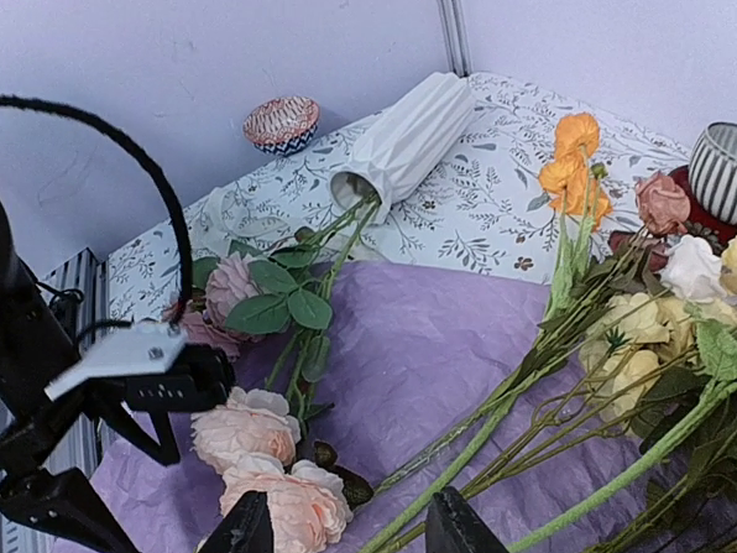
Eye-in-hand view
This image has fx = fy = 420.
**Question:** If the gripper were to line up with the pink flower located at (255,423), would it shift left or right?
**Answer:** Left, that's it.

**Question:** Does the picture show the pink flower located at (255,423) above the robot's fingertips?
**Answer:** Yes.

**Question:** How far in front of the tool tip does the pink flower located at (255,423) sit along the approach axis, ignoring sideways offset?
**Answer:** 116 mm forward.

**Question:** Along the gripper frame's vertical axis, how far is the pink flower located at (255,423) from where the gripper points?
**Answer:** The gripper should go 81 mm down.

